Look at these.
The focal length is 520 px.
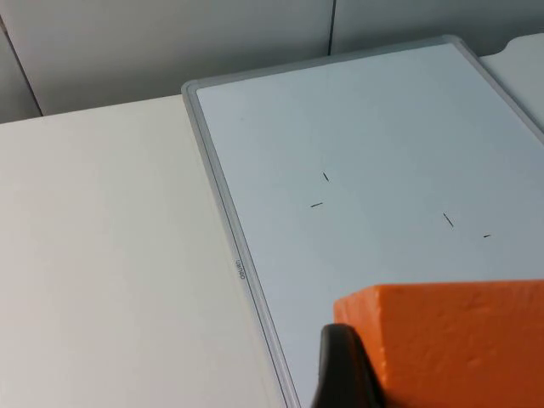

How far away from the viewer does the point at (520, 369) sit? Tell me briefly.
The camera is 100 millimetres from the point at (520, 369).
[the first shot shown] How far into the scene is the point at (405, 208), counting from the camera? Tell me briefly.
It's roughly 539 millimetres from the lens.
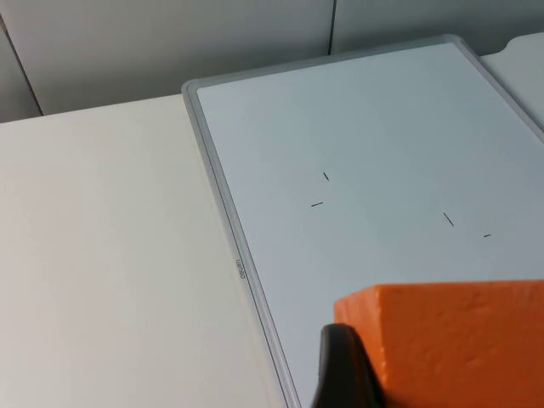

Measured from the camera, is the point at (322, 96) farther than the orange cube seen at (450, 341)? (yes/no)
Yes.
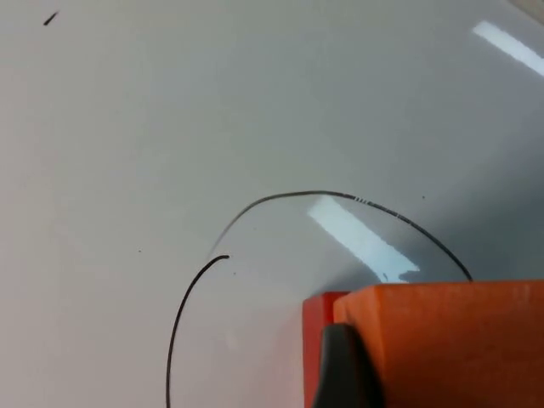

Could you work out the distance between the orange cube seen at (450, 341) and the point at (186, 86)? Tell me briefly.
It's about 159 millimetres.
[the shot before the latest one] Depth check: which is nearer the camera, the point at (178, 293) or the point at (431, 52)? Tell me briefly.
Should be the point at (178, 293).
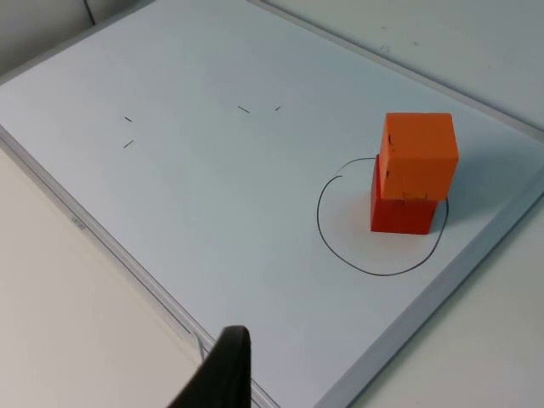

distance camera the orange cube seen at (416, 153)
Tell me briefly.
389 millimetres from the camera.
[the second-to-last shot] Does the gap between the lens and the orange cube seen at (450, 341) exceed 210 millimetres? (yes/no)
No.
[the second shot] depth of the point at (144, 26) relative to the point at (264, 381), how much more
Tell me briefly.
Looks like 206 millimetres.
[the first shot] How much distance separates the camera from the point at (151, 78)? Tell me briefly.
Depth: 690 millimetres.
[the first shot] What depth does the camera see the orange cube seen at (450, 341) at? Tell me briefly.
That's 102 millimetres.
